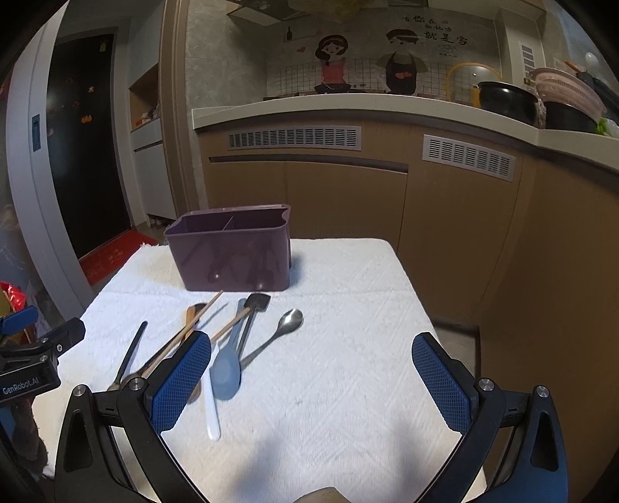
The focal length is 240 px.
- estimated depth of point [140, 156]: 159.9 centimeters.
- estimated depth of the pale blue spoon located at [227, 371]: 21.7 centimeters.
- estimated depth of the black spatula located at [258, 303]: 32.4 centimeters.
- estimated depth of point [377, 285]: 35.8 centimeters.
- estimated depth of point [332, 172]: 77.6 centimeters.
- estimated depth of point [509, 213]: 53.3 centimeters.
